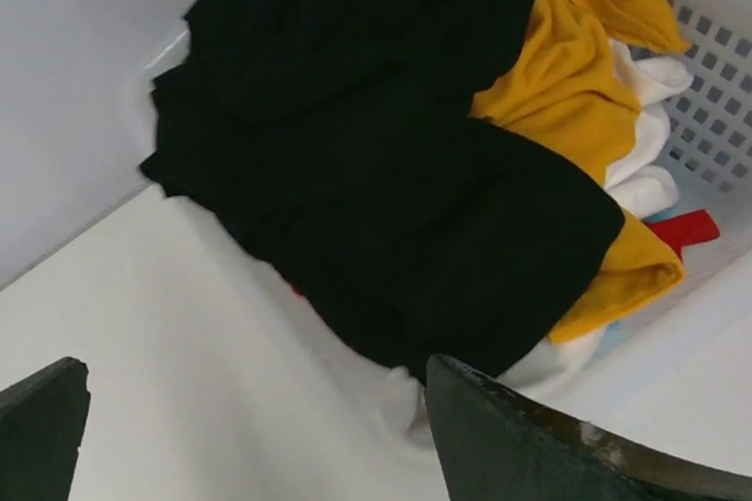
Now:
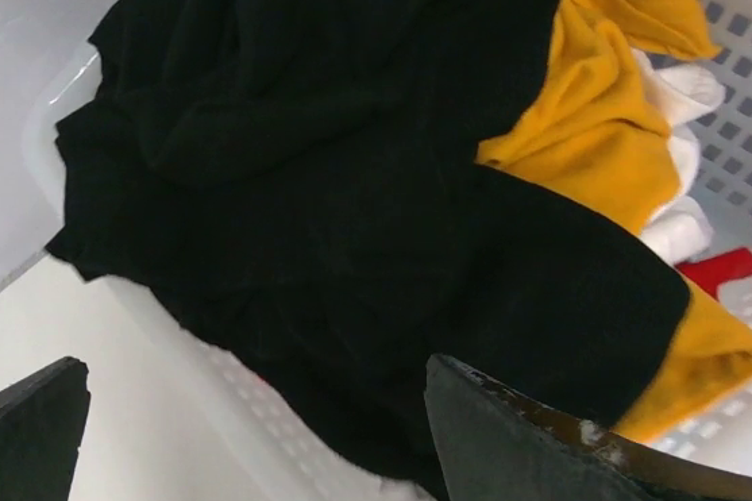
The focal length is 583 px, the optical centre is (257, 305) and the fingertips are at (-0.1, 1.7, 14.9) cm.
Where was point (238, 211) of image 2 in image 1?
[288, 143]
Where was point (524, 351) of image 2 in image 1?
[493, 257]
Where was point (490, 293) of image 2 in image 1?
[472, 213]
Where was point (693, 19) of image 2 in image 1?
[664, 18]
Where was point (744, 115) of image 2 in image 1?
[712, 102]
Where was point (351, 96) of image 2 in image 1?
[375, 52]
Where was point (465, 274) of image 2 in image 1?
[455, 199]
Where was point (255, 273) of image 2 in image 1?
[297, 191]
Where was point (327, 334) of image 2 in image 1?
[347, 243]
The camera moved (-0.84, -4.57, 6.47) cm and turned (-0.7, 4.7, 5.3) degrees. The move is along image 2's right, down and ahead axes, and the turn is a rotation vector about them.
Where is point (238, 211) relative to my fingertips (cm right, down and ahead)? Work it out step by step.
Same point in image 1: (288, 143)
Lens distortion: small
Without the rotation = (288, 143) rotated by (0.7, -4.7, -5.3) degrees = (225, 135)
Disparity in y = 135 - 211 = -76 px
Pixels from centre = 135 - 305 = -170 px
Depth = (focal length * move down - pixels from centre * move ahead) / disparity = (583 * (-4.57) - (-170) * 6.47) / (-76) = (-2664.31 - (-1099.9)) / (-76) = -1564.41 / (-76) = 20.6 cm
Right of the camera = (x - centre x) * depth / focal length = (238 - 257) * 20.6 / 583 = -0.7 cm
Down from the camera = (y - centre y) * depth / focal length = (211 - 305) * 20.6 / 583 = -3.3 cm
From the fingertips = (right, down, depth) - fingertips = (-0.7, -3.3, 20.6) - (-0.1, 1.7, 14.9) = (-0.6, -5.0, 5.7) cm
Between the fingers? no
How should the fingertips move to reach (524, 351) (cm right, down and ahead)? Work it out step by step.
Same point in image 1: (493, 257)
Lens distortion: small
Without the rotation = (493, 257) rotated by (0.7, -4.7, -5.3) degrees = (434, 232)
Disparity in y = 232 - 351 = -119 px
Pixels from centre = 232 - 305 = -73 px
Depth = (focal length * move down - pixels from centre * move ahead) / disparity = (583 * (-4.57) - (-73) * 6.47) / (-119) = (-2664.31 - (-472.31)) / (-119) = -2192 / (-119) = 18.4 cm
Right of the camera = (x - centre x) * depth / focal length = (524 - 257) * 18.4 / 583 = 8.4 cm
Down from the camera = (y - centre y) * depth / focal length = (351 - 305) * 18.4 / 583 = 1.5 cm
From the fingertips = (right, down, depth) - fingertips = (8.4, 1.5, 18.4) - (-0.1, 1.7, 14.9) = (8.5, -0.2, 3.5) cm
Between the fingers? no
